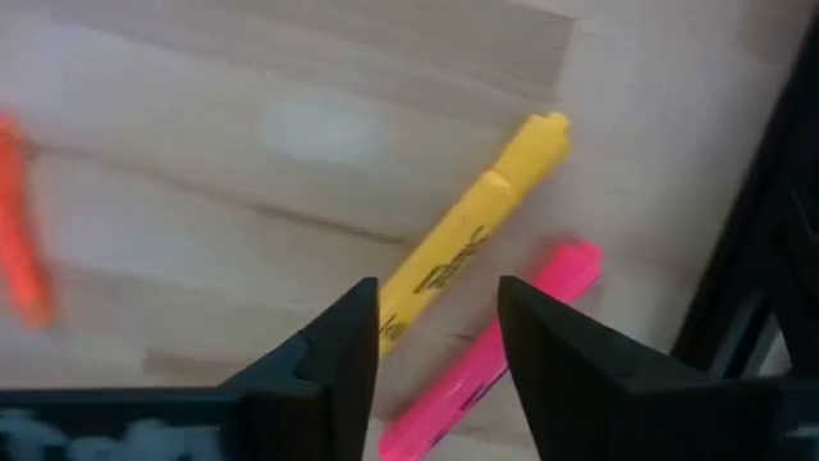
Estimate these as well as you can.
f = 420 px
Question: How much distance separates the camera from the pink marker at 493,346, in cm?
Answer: 16.1 cm

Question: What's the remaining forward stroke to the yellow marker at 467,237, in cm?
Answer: 4.1 cm

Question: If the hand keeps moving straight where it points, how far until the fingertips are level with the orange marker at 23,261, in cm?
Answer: 5.4 cm

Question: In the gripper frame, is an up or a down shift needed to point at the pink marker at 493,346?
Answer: down

